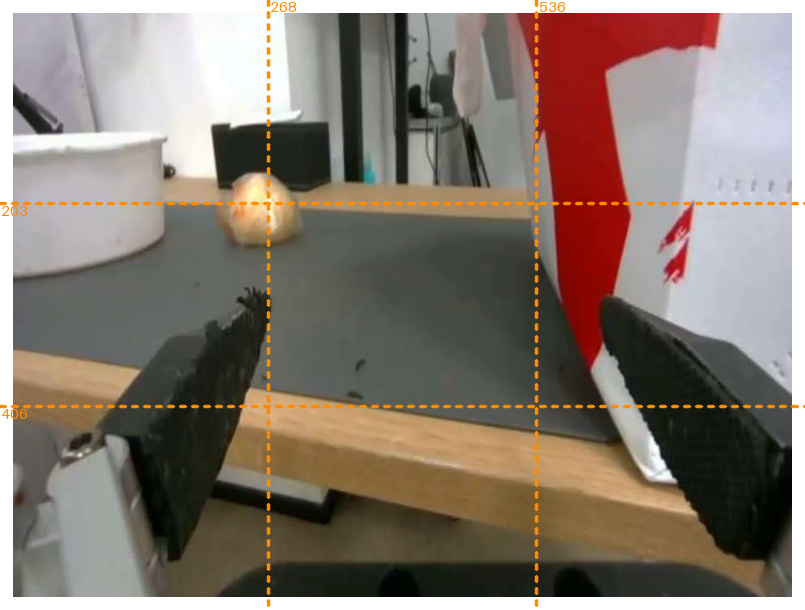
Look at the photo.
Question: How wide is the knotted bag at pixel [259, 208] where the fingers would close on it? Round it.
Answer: 4 inches

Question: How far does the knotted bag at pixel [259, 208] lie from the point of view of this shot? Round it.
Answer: 18 inches

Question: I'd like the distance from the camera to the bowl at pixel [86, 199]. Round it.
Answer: 15 inches

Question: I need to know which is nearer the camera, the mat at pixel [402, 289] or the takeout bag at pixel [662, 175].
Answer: The takeout bag

